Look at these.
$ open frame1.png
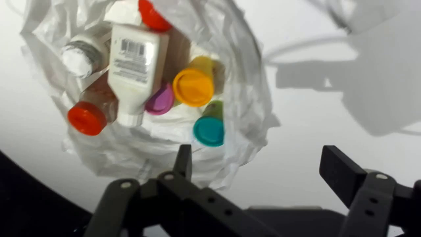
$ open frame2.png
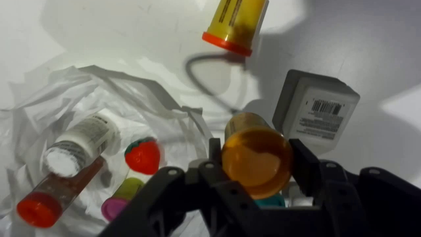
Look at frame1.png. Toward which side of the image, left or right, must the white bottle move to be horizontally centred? Right.
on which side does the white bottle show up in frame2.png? Left.
